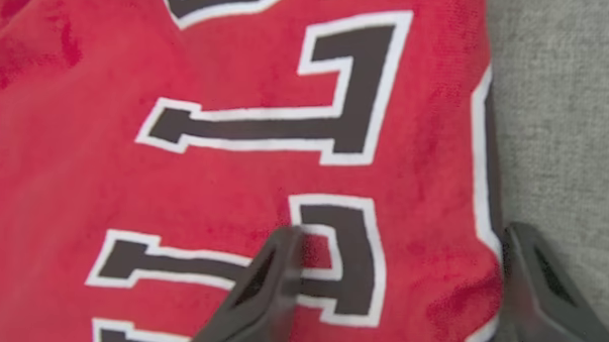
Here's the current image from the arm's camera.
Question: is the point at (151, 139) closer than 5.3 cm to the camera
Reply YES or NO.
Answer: NO

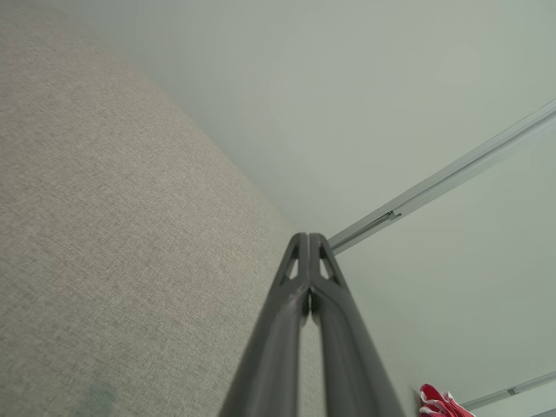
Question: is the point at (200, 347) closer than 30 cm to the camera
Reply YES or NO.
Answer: YES

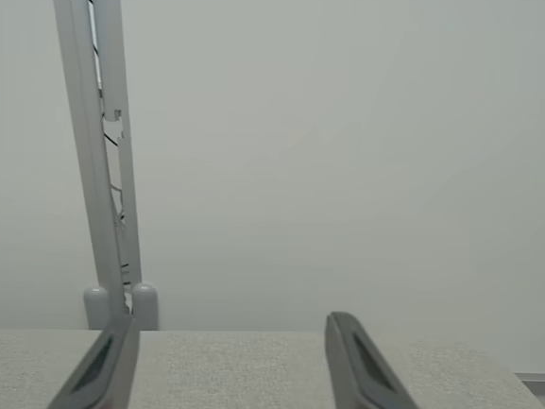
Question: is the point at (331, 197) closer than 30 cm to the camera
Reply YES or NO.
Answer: NO

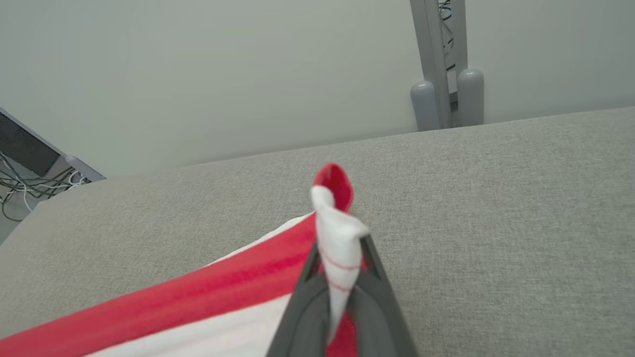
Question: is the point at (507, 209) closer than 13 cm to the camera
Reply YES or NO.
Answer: NO

